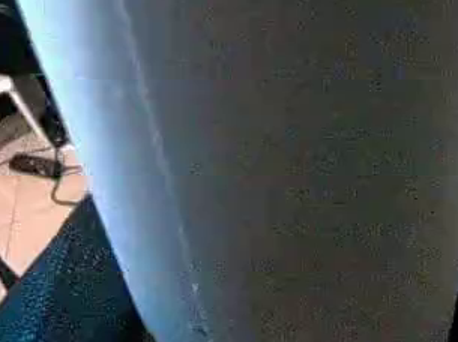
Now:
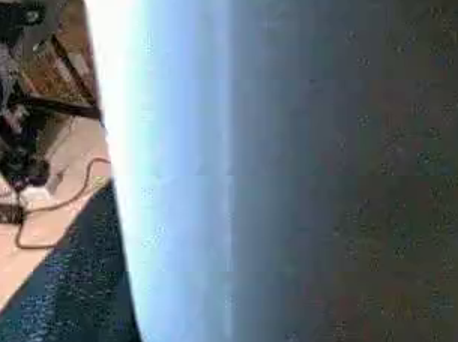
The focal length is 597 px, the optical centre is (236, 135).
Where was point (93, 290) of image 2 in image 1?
on the gripper
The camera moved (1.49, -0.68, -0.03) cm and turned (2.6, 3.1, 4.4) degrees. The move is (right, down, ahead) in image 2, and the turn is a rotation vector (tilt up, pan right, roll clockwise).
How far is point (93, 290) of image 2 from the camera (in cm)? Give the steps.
Match in image 1: it moves with the camera, so can't triangulate
Depth by eye ≈ 7.0 cm
